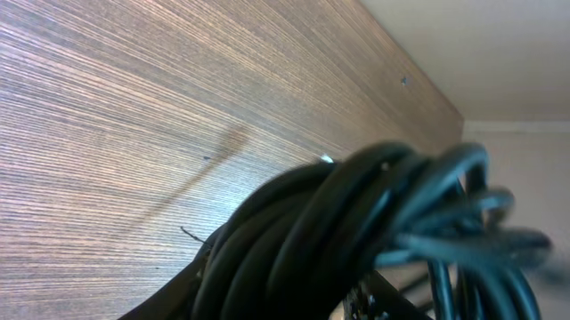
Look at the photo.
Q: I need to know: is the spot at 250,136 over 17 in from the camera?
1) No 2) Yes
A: 1) No
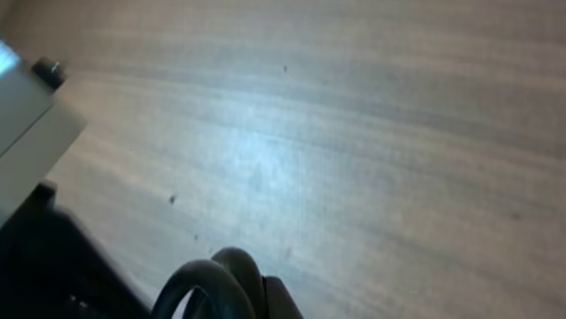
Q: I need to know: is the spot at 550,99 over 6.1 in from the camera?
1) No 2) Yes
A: 2) Yes
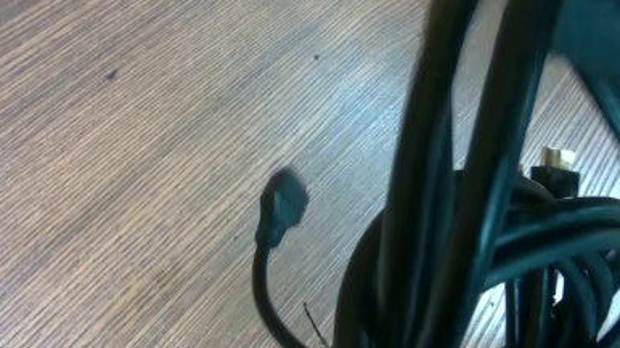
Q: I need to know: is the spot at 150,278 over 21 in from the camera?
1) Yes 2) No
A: 2) No
